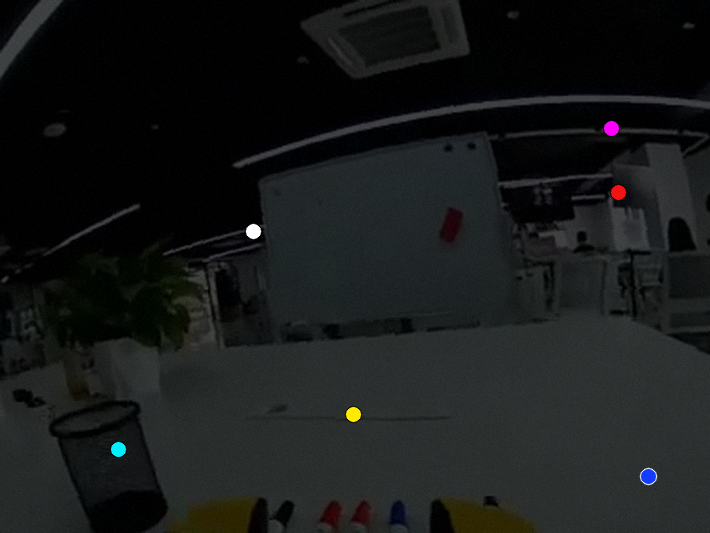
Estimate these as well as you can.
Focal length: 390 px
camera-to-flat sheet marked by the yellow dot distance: 0.5 m
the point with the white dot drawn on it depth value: 5.5 m
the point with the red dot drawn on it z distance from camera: 2.7 m
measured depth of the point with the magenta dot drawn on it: 4.6 m
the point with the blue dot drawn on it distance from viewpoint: 0.2 m
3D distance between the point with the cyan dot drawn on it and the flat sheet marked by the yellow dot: 0.3 m
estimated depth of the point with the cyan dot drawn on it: 0.2 m
